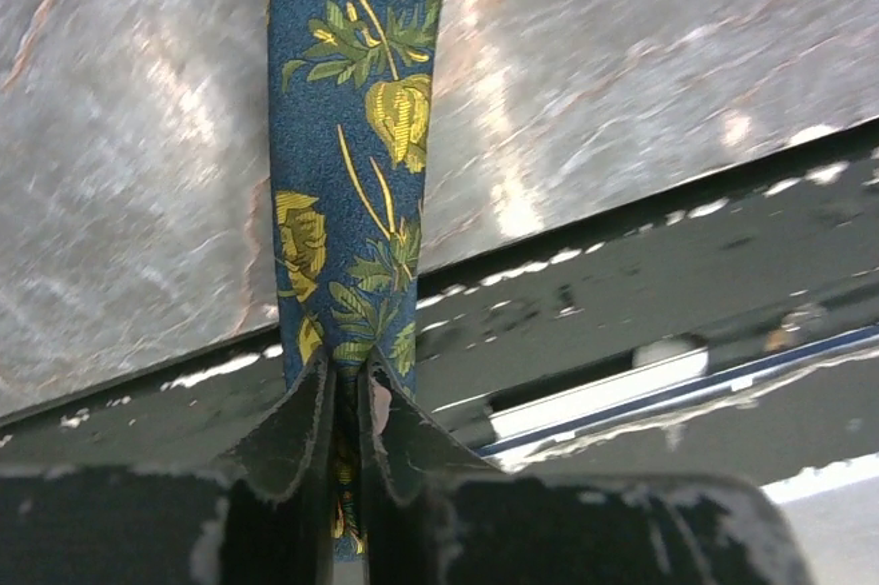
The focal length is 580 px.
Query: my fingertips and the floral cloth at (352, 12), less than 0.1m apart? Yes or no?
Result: yes
